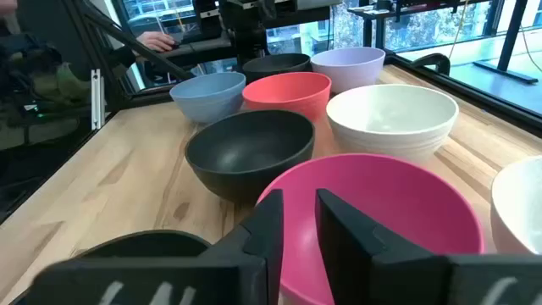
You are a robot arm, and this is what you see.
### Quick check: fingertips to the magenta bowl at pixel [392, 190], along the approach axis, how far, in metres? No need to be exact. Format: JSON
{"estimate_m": 0.11}

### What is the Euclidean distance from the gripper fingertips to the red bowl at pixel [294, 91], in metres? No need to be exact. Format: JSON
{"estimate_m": 0.43}

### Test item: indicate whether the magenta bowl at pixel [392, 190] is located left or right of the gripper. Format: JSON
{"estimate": "right"}

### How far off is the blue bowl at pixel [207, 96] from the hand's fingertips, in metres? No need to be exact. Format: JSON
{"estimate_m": 0.41}

